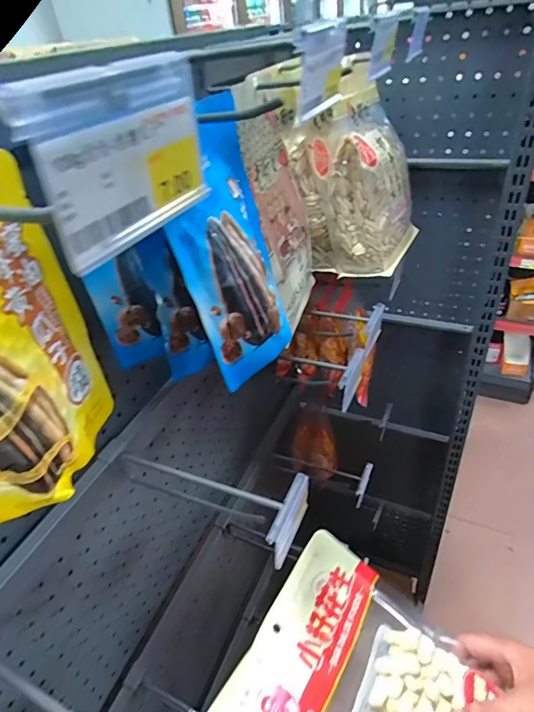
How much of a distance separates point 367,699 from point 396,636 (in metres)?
0.054

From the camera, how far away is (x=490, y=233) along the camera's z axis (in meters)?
0.718

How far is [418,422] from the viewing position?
3.351 feet

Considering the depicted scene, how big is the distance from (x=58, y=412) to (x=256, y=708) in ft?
0.902

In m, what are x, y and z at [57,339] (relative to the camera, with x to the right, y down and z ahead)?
(-0.138, -0.011, 0.291)

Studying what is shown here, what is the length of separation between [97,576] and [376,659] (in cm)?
29.4

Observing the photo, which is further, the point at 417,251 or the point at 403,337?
the point at 403,337

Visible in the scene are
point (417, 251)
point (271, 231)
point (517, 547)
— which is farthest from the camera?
point (517, 547)

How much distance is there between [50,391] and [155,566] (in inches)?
15.80

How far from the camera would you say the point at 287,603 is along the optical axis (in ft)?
1.275

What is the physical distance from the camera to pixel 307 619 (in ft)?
1.280

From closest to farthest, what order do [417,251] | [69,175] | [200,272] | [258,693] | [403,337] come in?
[69,175], [200,272], [258,693], [417,251], [403,337]

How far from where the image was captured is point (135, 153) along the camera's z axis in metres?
0.123

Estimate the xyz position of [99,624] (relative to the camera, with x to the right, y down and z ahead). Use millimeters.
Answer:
(-188, 301, 504)

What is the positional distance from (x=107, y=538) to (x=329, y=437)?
0.546 m

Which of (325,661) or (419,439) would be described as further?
(419,439)

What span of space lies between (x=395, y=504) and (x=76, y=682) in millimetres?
896

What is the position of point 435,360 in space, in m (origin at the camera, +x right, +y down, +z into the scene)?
(0.346, 0.008, 0.919)

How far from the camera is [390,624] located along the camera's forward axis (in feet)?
1.341

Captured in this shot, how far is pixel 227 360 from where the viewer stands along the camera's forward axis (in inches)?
13.83

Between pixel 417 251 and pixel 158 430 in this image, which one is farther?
pixel 417 251

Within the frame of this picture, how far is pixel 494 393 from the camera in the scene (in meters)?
2.033

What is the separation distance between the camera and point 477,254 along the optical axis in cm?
76.0
